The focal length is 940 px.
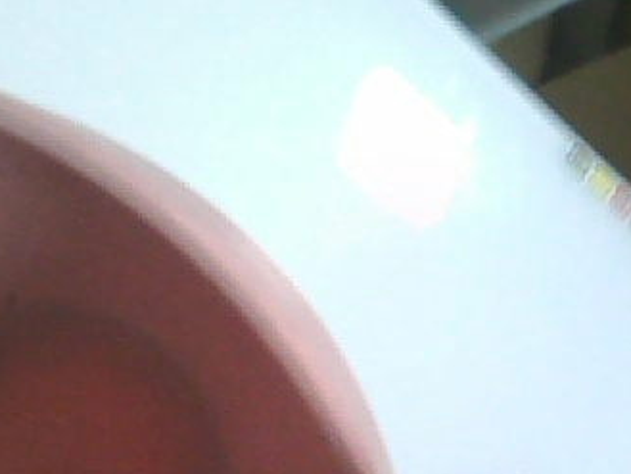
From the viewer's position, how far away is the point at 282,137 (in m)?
0.507

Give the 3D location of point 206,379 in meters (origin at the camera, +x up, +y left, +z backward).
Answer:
(-0.025, 0.019, -0.164)

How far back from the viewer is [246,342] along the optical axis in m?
0.160

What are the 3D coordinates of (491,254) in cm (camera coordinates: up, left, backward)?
(-1.1, -11.3, -59.7)

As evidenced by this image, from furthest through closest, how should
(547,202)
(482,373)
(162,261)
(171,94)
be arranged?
(547,202)
(482,373)
(171,94)
(162,261)

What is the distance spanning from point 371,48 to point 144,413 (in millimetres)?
440

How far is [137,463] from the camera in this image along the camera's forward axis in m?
0.165

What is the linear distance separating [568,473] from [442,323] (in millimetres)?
135

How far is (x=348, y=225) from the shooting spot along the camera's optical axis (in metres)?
0.520

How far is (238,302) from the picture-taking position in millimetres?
159

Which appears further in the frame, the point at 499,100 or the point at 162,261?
the point at 499,100

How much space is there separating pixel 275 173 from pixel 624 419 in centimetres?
31.7

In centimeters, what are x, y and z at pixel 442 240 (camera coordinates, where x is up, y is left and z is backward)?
(-0.2, -7.7, -56.9)

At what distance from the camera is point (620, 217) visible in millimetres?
716

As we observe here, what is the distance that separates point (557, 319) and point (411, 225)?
0.462 feet

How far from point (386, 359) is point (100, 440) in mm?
352

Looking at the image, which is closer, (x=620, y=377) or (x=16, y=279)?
(x=16, y=279)

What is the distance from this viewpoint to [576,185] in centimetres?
68.8

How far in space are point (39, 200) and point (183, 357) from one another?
36mm

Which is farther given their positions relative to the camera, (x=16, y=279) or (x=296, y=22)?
(x=296, y=22)

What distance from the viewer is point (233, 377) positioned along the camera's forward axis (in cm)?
16.2

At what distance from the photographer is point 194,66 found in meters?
0.483

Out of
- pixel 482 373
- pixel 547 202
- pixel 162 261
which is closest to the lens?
pixel 162 261
